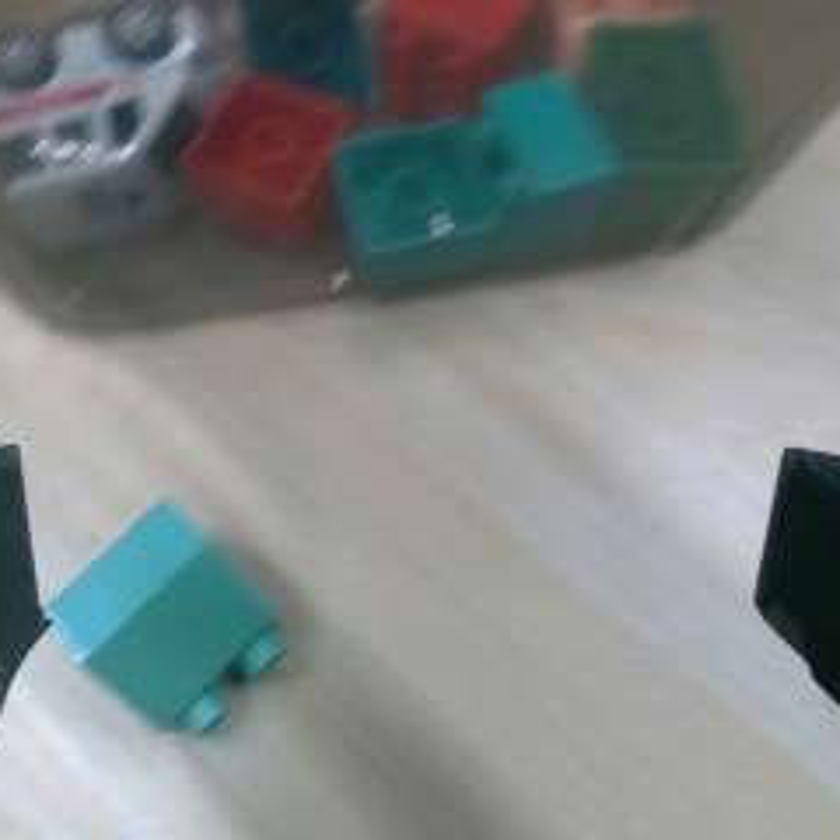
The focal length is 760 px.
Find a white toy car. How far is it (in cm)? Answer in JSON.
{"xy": [89, 96], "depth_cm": 17.1}
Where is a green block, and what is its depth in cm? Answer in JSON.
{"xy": [162, 617], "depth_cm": 14.2}
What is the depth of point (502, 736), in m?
0.157
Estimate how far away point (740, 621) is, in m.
0.164
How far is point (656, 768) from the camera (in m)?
0.154
